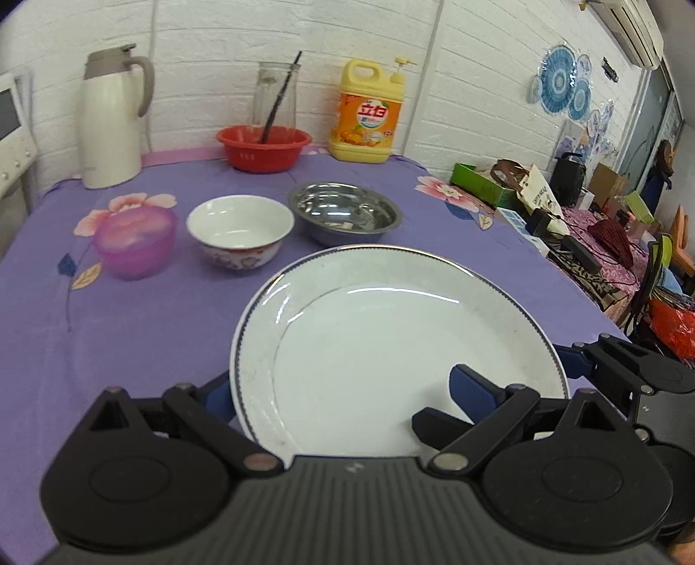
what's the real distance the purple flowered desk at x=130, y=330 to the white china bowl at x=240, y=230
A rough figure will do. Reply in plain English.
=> 167 mm
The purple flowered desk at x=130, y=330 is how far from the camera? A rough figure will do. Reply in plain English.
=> Somewhere near 225 mm.
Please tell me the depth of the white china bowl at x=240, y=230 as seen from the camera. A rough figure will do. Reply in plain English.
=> About 343 mm.
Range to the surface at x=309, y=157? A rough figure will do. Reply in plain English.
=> About 632 mm.
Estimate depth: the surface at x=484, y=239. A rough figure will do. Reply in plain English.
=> Estimated at 492 mm.
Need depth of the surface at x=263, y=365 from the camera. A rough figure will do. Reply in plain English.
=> It's about 127 mm away.
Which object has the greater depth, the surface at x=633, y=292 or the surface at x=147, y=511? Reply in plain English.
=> The surface at x=633, y=292 is the farther one.
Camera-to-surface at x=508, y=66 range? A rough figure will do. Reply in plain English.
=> I'd estimate 758 mm.
